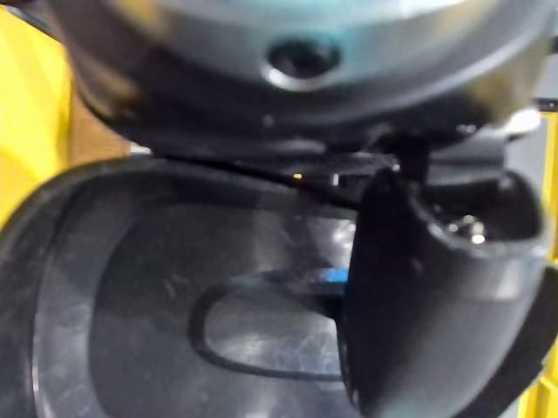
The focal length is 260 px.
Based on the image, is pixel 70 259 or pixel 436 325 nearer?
pixel 436 325

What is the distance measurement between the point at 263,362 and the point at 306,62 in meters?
0.095

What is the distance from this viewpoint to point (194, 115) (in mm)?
46

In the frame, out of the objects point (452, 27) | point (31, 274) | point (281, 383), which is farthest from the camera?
point (281, 383)

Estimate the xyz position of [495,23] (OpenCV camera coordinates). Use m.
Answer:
(0.026, -0.026, 0.033)

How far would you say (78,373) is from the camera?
0.295 feet

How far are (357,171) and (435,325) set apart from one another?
0.038 m

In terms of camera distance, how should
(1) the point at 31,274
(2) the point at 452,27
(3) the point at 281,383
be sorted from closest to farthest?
(2) the point at 452,27 → (1) the point at 31,274 → (3) the point at 281,383

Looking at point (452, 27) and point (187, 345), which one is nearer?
point (452, 27)

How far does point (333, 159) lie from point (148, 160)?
45 millimetres

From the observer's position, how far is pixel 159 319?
0.092 meters

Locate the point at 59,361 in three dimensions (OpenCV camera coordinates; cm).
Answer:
(-7.8, 4.7, 8.7)

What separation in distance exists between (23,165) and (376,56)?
33.26 inches

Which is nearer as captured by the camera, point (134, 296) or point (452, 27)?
point (452, 27)

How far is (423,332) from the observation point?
4.7cm

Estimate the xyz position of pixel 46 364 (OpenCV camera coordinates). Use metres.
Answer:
(-0.081, 0.047, 0.084)

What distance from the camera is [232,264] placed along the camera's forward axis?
0.287 feet

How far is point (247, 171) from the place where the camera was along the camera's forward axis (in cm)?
6.6

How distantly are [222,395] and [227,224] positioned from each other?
6.7 centimetres

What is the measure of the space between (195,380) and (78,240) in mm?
63

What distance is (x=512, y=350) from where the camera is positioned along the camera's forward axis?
0.301ft

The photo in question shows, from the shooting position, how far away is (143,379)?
9.4cm

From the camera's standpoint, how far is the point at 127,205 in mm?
80
